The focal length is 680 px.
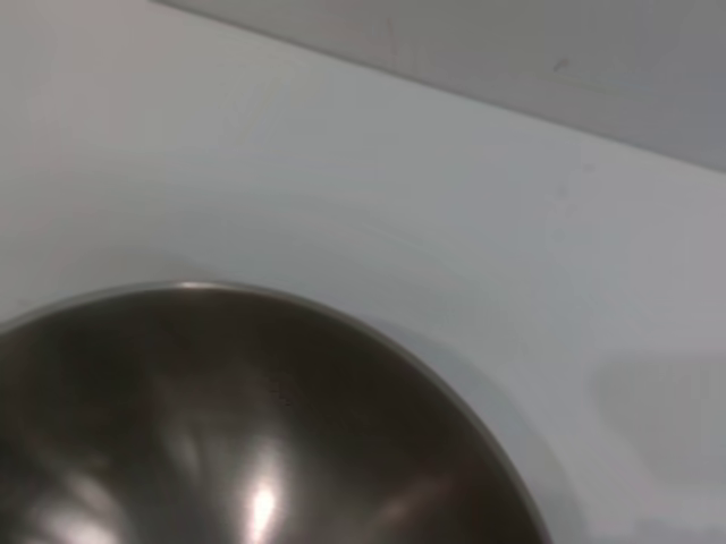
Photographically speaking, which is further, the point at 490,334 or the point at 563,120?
the point at 563,120

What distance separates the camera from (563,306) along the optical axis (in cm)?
32.8

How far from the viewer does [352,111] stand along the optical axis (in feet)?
1.260

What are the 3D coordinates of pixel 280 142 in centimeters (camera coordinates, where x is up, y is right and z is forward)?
(7.1, -4.9, 37.1)

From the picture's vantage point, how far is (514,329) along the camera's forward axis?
32.1 cm

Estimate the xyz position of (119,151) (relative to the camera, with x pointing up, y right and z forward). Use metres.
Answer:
(0.065, -0.133, 0.366)

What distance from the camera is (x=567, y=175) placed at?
0.368 meters

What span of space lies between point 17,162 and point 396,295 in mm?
211

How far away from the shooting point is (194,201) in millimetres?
350

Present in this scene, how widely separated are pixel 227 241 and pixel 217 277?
0.020 m

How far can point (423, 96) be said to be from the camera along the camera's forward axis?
1.286 feet

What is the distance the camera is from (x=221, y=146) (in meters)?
0.368

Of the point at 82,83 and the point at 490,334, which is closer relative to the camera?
the point at 490,334

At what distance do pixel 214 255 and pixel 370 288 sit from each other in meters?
0.077

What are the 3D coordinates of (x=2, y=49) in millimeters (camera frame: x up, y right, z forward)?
(131, -215, 405)

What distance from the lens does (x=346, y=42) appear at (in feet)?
1.304

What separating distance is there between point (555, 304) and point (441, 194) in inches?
3.19

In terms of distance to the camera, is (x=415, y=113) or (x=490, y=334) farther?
(x=415, y=113)

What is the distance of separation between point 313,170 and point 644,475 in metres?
0.213

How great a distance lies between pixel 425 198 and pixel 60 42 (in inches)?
9.36

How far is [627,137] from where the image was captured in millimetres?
387
